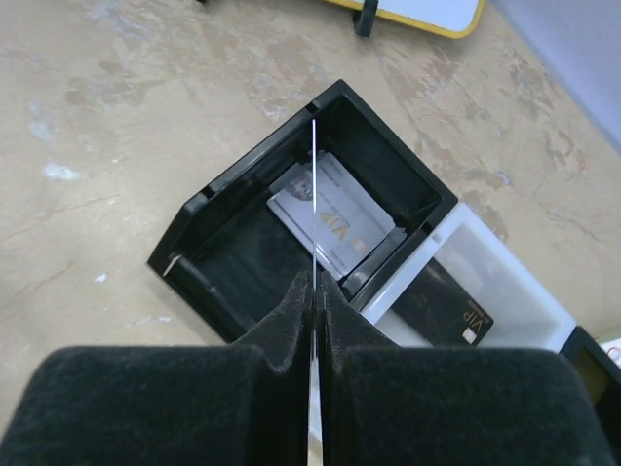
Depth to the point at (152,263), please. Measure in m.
0.254
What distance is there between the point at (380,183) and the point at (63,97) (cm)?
25.8
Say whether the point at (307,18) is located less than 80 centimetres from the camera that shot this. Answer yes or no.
Yes
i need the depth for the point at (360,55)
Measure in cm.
36.7
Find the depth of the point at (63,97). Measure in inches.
11.9
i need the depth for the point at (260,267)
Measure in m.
0.301
